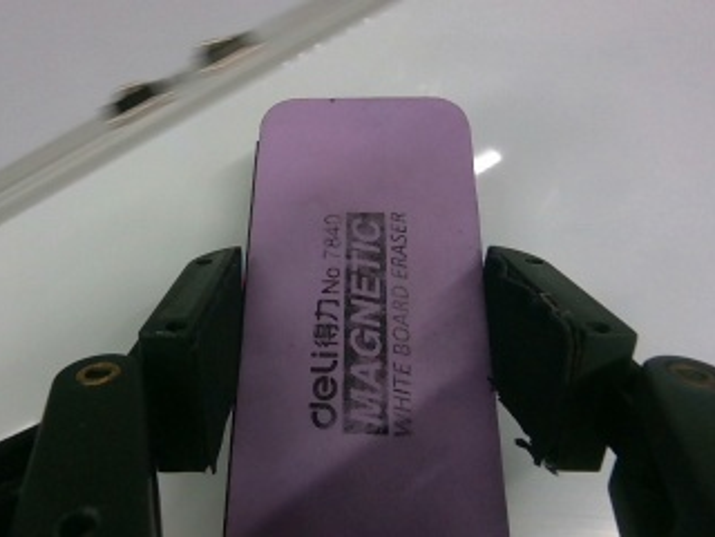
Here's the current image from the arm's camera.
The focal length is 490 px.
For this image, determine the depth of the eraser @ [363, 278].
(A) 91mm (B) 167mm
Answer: (A)
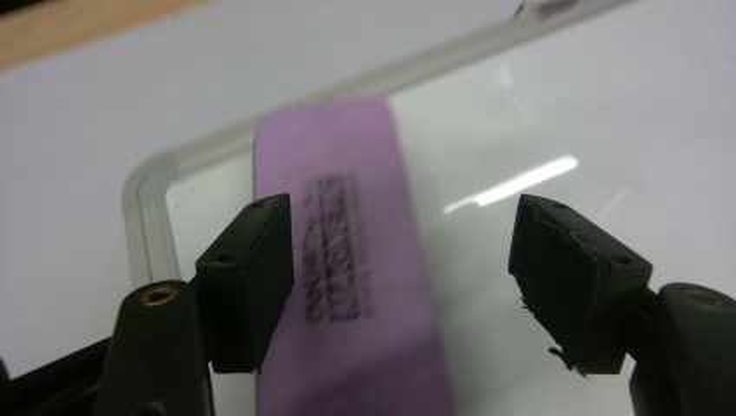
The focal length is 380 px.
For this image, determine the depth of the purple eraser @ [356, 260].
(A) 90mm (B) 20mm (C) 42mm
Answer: (A)
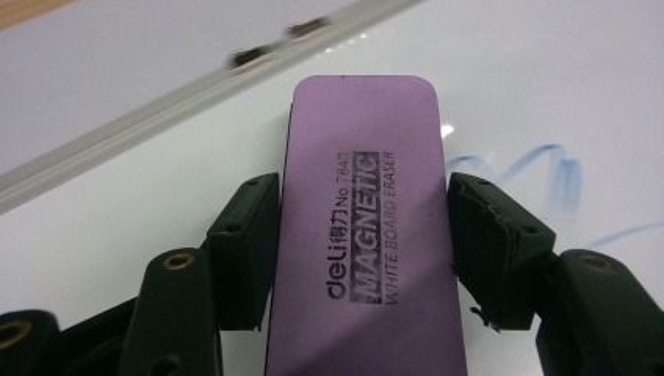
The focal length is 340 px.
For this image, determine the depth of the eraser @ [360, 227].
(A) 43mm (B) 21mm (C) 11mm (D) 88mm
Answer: (D)
